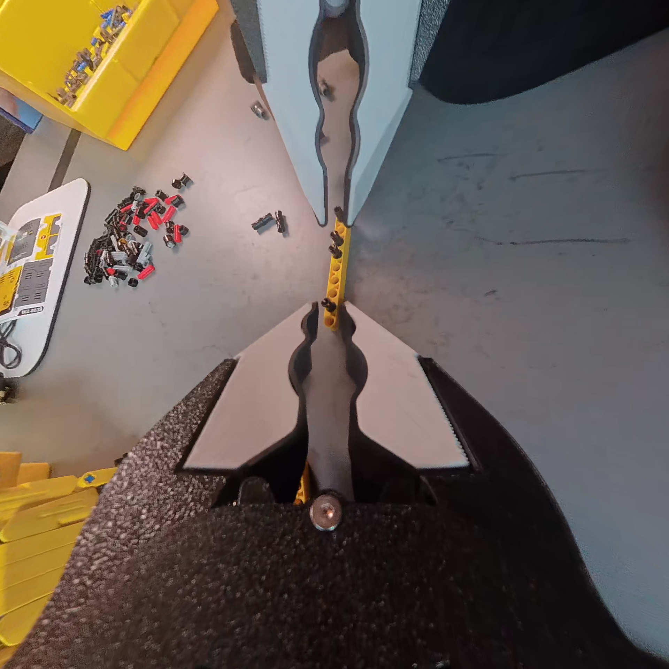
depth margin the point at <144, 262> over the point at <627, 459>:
13.5 cm
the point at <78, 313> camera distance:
26.2 cm
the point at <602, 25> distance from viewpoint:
13.2 cm
